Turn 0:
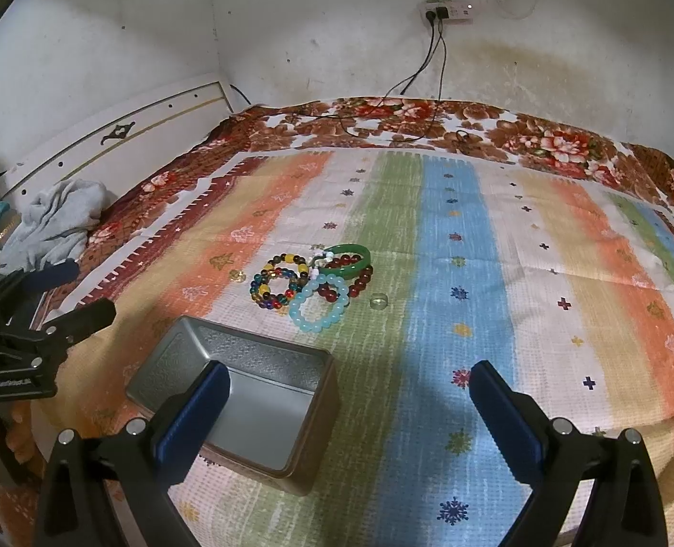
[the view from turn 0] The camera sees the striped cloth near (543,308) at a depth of 0.28 metres.
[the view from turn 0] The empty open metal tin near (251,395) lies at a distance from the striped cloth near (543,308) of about 0.33 metres.
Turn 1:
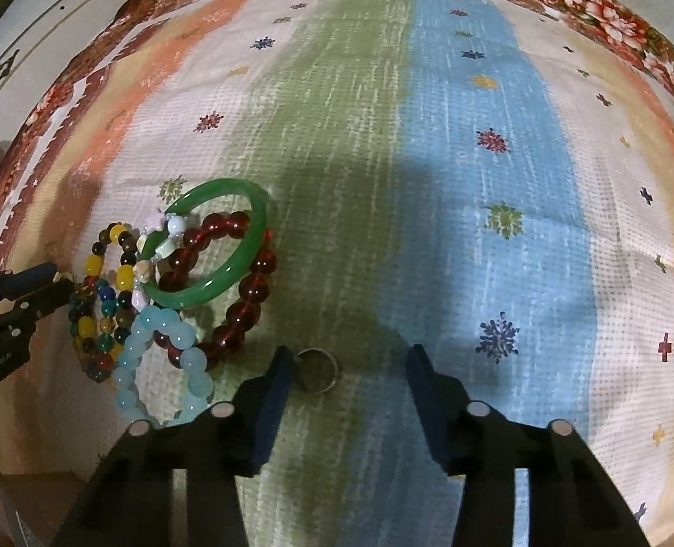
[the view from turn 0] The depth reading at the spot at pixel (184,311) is 0.32 metres.
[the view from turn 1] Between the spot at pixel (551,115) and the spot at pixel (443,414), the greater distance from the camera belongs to the spot at pixel (551,115).
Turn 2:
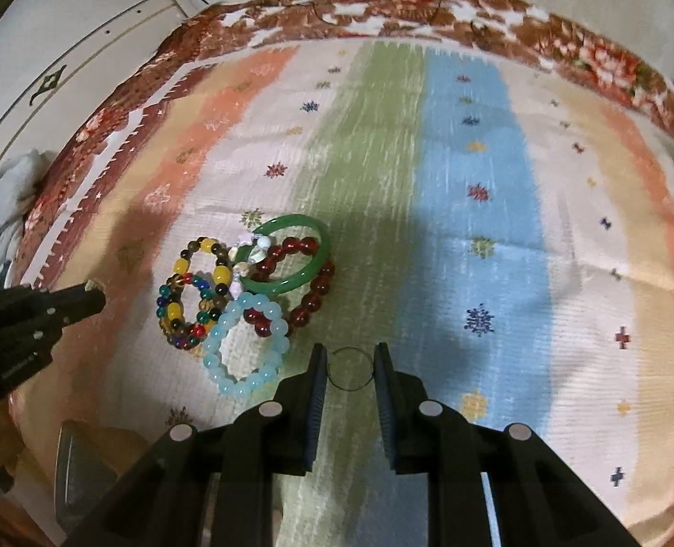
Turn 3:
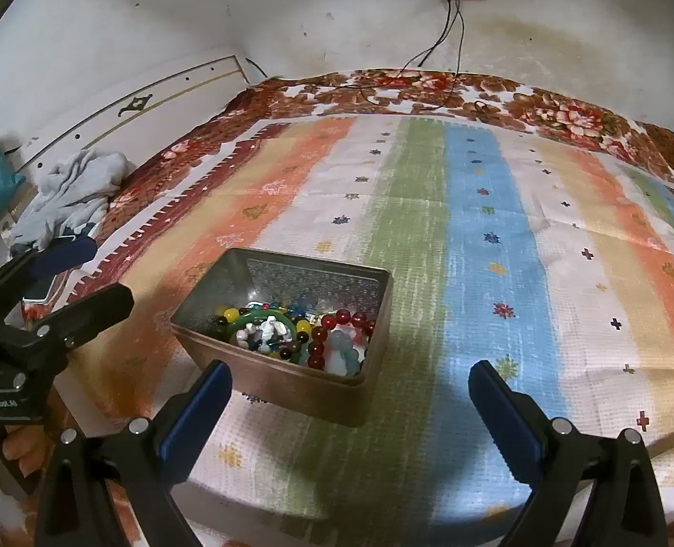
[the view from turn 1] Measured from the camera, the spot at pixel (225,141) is 0.17 metres away.
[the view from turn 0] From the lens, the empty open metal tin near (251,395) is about 0.24 metres away.
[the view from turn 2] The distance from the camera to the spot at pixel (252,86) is 0.37 metres.
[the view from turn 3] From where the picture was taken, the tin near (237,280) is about 0.25 metres away.
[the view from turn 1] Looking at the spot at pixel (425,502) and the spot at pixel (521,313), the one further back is the spot at pixel (521,313).
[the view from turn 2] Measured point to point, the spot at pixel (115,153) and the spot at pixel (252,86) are 0.26 metres apart.
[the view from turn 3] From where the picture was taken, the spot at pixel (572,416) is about 0.15 metres away.
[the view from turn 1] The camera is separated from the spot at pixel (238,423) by 0.07 metres.
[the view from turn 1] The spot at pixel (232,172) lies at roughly 0.16 metres from the camera.
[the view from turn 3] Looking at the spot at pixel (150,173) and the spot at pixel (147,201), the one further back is the spot at pixel (150,173).
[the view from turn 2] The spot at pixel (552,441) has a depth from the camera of 0.13 metres.
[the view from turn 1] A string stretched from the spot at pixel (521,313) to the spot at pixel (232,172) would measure 0.17 metres.
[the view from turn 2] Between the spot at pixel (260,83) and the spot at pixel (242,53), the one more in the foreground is the spot at pixel (260,83).
